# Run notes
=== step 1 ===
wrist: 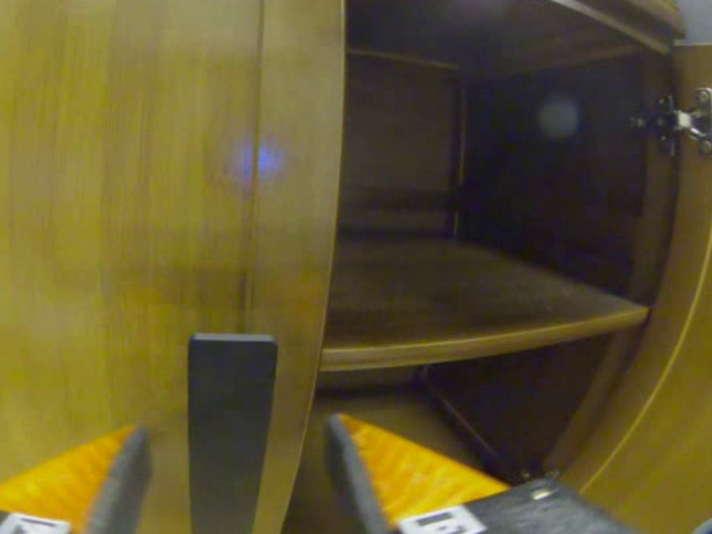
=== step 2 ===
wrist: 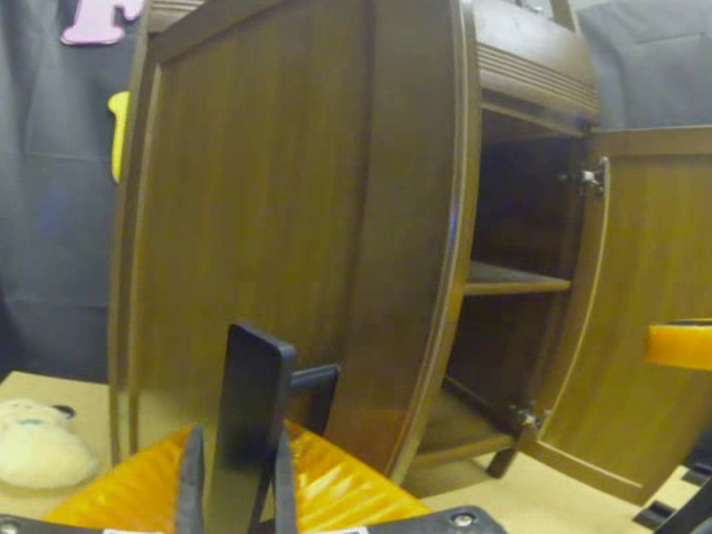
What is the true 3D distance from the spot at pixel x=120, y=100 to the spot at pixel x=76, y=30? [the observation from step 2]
0.096 m.
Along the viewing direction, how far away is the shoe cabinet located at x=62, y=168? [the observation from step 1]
0.122 m.
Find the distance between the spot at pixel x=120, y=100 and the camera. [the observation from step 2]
0.278 m.
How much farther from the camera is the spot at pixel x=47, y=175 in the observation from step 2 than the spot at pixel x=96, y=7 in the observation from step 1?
0.158 m.
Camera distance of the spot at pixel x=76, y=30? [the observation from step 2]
0.254 m.
